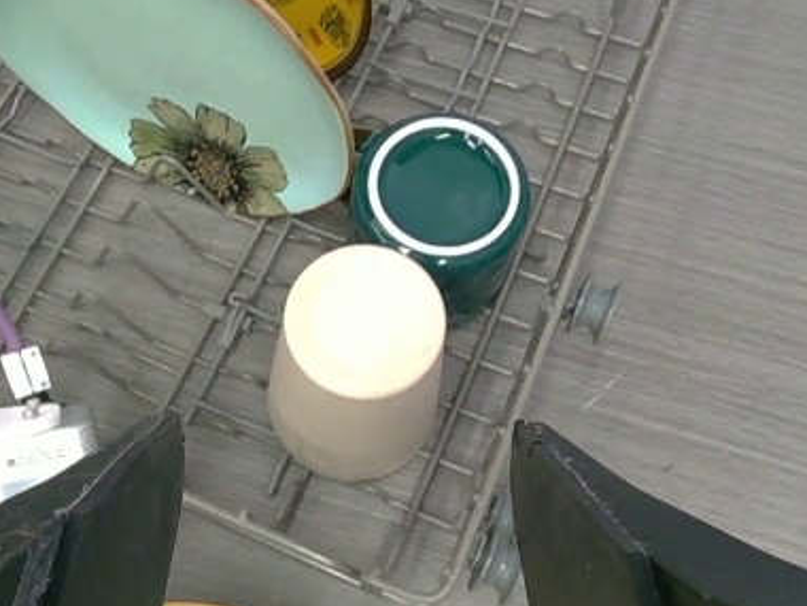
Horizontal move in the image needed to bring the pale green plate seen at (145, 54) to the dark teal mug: right.
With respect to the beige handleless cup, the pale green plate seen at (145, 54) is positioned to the left in the frame.
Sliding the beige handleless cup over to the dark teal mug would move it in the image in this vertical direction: up.
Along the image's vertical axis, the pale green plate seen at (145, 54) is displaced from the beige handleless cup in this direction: up.
